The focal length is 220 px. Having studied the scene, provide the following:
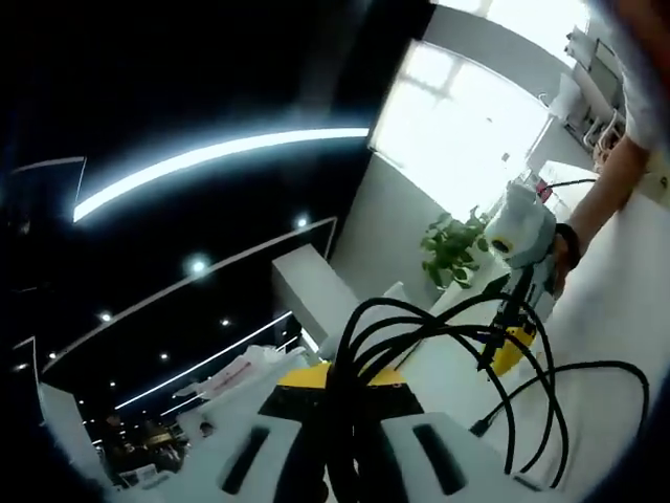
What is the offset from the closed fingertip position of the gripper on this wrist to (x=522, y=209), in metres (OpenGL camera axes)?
(0.184, 0.097, -0.040)

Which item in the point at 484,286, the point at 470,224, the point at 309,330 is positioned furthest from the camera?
the point at 309,330

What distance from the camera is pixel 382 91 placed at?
7.799 ft

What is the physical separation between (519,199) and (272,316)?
525.2 cm

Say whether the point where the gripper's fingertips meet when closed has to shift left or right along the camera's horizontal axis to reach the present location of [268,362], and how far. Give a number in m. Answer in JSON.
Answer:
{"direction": "left", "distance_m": 0.229}

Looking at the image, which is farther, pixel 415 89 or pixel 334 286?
pixel 334 286

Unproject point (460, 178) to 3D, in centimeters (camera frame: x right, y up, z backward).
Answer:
(135.0, 88.0, -217.9)

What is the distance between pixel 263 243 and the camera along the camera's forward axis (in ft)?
9.82

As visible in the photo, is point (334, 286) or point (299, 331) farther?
point (299, 331)

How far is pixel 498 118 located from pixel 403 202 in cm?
173.8

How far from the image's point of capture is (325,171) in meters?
2.94

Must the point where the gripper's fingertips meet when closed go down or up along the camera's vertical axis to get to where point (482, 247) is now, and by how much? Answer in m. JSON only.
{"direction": "up", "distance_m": 0.081}

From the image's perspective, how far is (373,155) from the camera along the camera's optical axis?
2.98 m

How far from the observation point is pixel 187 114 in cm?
126.7

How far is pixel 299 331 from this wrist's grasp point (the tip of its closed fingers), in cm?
614.9

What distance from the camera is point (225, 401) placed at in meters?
0.47

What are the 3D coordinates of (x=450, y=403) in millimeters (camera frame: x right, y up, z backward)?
(158, -217, -240)

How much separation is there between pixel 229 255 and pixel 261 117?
1.90 m

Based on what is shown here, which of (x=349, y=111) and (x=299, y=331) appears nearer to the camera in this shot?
(x=349, y=111)

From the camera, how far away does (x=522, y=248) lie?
0.565 ft

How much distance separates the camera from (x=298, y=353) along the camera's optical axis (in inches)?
25.37

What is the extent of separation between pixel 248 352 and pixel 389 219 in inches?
115.87

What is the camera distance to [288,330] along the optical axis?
558.1 cm

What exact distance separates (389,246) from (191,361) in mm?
4873

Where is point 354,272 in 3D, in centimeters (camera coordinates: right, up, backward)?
(23.2, -35.3, -440.2)

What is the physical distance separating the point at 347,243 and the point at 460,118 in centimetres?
298.0

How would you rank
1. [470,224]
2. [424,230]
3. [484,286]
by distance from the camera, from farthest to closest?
[424,230], [470,224], [484,286]
